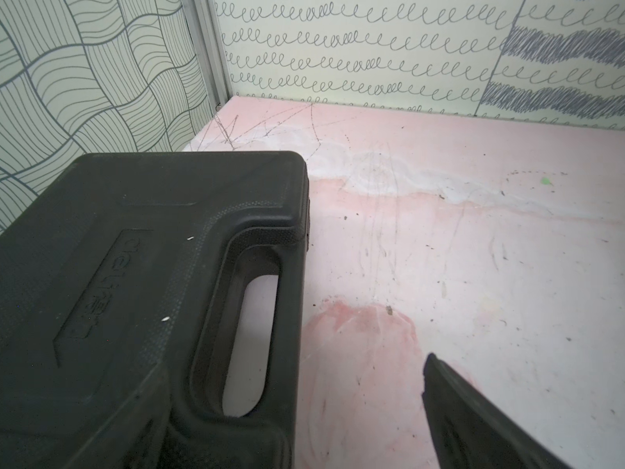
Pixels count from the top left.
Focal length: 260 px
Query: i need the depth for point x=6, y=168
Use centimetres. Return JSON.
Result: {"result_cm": 20.0}
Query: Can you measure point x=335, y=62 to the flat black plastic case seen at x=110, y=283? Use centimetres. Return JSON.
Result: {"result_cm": 38.0}
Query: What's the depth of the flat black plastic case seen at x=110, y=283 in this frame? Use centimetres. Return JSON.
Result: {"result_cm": 12.3}
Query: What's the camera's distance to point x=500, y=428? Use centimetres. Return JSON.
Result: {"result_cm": 6.9}
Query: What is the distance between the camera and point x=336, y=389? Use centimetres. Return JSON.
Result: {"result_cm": 15.4}
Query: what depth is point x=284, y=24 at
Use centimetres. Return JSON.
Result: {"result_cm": 35.6}
